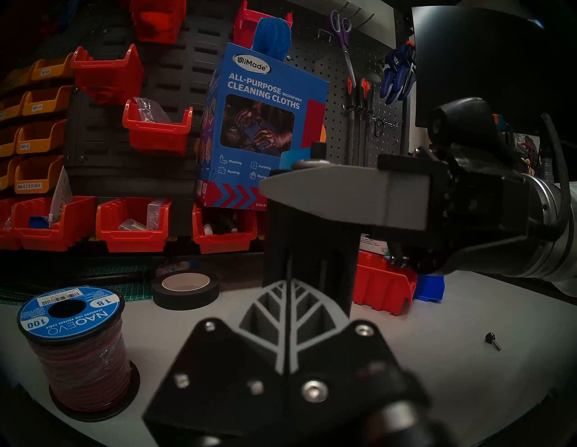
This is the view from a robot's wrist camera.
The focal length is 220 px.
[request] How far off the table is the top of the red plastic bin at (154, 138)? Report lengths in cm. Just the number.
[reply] 29.7
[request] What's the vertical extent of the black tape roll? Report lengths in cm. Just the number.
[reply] 2.6
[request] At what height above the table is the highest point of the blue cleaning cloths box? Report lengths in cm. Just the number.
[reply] 37.8
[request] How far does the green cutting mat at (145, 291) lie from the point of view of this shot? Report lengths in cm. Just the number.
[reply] 36.0
